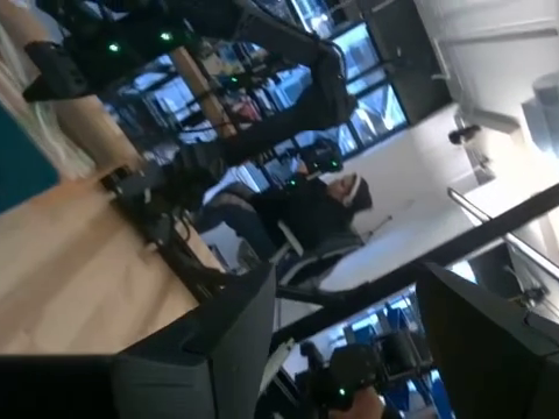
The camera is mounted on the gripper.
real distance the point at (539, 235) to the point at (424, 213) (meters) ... 1.33
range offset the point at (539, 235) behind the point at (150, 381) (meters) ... 3.42
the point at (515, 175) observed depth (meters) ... 3.73
